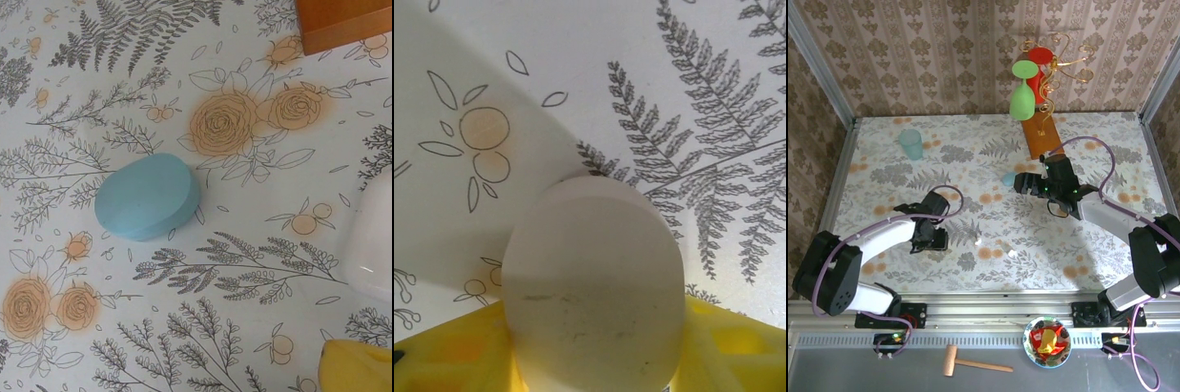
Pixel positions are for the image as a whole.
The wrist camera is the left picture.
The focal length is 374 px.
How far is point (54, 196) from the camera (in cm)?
26.3
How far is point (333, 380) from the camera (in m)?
0.088
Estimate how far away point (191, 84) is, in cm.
24.0
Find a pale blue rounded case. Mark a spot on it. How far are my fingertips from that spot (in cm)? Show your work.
Where the fingertips would meet: at (151, 361), depth ≈ 9.3 cm
Pale blue rounded case: at (148, 196), depth ≈ 20.1 cm
Ahead = object depth - fingertip depth = 20.1 - 9.3 = 10.8 cm
Right of the fingertips ≈ 0.0 cm
Down from the fingertips ≈ -4.9 cm
Total distance = sqrt(ahead^2 + right^2 + down^2) = sqrt(10.8^2 + 0.0^2 + (-4.9)^2) = 11.9 cm
